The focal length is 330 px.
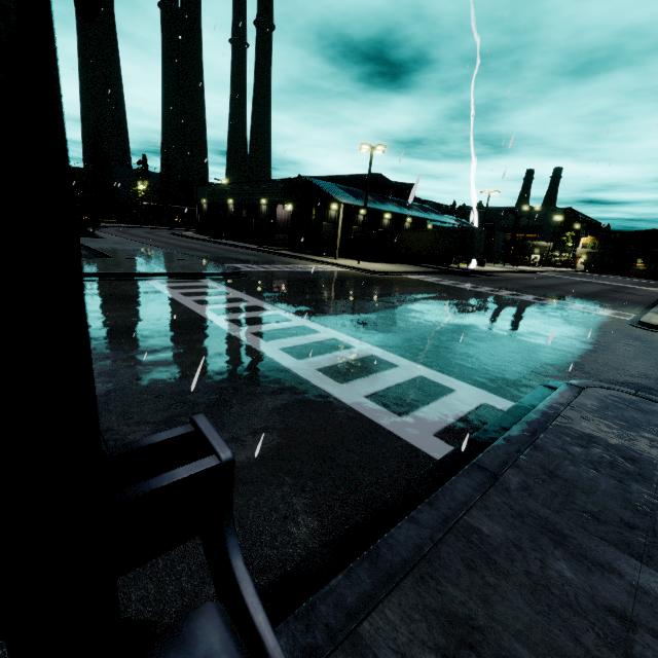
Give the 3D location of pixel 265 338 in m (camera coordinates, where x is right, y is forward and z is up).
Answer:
(-1.65, 8.58, -0.25)

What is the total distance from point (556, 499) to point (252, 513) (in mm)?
3273

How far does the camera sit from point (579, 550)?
9.80ft

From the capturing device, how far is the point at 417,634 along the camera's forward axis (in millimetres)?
2223

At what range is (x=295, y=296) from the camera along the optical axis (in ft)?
47.0

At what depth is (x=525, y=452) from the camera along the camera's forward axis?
172 inches

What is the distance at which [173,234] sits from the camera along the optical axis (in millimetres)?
53062

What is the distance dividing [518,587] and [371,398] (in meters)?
3.54

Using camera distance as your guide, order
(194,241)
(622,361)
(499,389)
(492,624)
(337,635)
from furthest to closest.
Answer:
(194,241) > (622,361) > (499,389) > (492,624) > (337,635)

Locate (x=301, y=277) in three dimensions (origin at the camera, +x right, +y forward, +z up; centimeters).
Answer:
(-169, 2045, 323)

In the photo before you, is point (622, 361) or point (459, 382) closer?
point (459, 382)

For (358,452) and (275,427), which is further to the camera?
(275,427)

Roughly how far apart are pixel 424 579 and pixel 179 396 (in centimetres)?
435

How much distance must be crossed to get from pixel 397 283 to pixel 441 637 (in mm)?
20887

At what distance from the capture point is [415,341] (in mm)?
9609

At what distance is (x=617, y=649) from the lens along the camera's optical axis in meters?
2.26

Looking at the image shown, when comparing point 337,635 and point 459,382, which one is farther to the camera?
point 459,382

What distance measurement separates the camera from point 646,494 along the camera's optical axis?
3.81 metres

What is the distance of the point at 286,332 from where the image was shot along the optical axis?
9.26 metres

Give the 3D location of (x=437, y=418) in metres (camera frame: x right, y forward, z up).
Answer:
(1.82, 5.51, -1.51)

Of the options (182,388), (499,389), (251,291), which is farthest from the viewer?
(251,291)

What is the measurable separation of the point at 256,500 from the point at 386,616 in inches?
66.6

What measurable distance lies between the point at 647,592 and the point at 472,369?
541 centimetres
